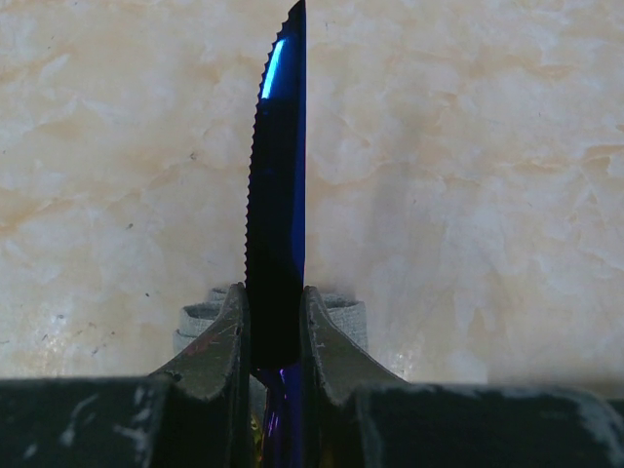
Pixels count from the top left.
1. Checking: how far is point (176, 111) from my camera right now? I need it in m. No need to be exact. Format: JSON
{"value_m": 0.22}
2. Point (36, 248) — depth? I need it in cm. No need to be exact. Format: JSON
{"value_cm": 20}
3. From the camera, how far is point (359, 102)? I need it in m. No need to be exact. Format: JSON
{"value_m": 0.22}
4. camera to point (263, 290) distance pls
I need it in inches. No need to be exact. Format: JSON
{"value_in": 5}
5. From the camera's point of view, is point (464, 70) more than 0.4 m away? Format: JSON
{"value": false}
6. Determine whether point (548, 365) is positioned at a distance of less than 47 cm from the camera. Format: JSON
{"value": true}
